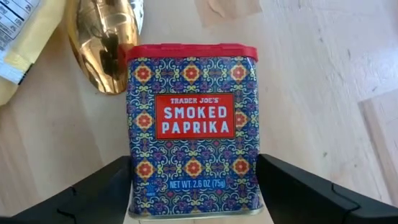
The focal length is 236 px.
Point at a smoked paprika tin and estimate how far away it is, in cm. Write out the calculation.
Position in the image: (193, 137)
Edge pixels: (190, 44), (196, 217)
Span in the image = sqrt((196 - 190)^2 + (217 - 44)^2) = 173 px
Real span: about 7.2 cm
Depth = focal length * real span / span in the image = 236 * 7.2 / 173 = 9.8 cm
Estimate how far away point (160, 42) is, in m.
0.144
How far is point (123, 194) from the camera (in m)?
0.092
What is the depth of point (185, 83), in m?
0.100
